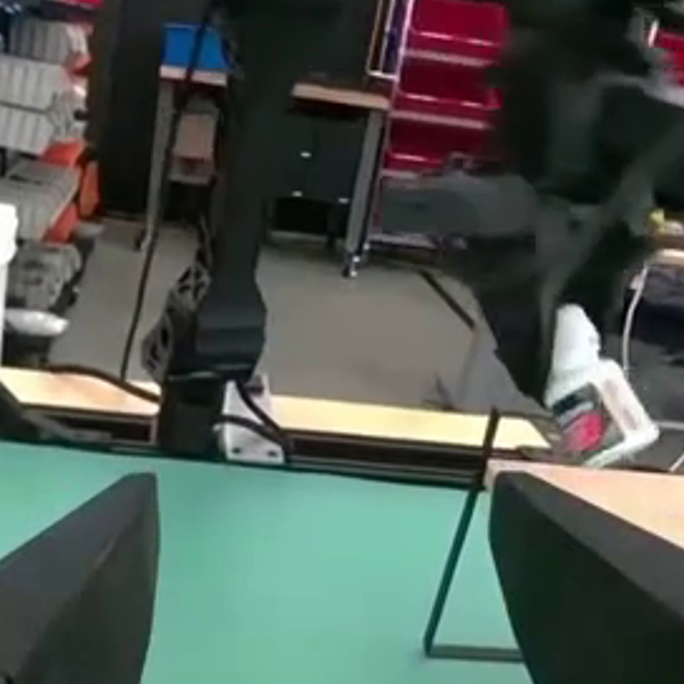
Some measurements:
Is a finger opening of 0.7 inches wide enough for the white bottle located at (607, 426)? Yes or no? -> no
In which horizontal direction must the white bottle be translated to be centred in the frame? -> left
